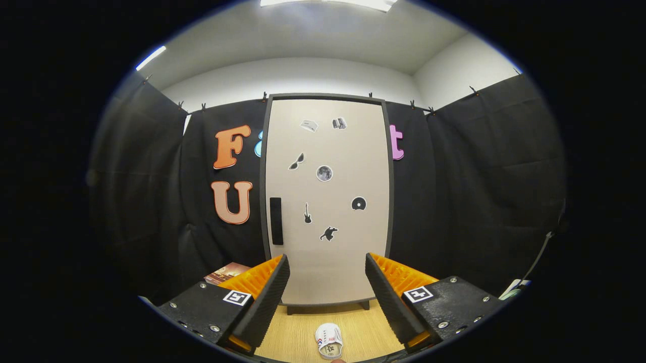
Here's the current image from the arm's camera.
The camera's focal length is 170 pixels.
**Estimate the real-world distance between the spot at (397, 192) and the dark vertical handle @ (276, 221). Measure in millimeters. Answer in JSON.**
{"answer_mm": 877}

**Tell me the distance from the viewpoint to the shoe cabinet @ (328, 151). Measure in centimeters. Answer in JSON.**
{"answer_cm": 39.7}

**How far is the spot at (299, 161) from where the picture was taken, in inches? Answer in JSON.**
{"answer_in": 15.4}

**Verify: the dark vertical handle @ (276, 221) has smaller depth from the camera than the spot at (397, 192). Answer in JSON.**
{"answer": true}

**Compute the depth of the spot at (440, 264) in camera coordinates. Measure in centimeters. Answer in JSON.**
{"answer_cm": 79.1}

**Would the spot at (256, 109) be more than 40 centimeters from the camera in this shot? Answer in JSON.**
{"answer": true}

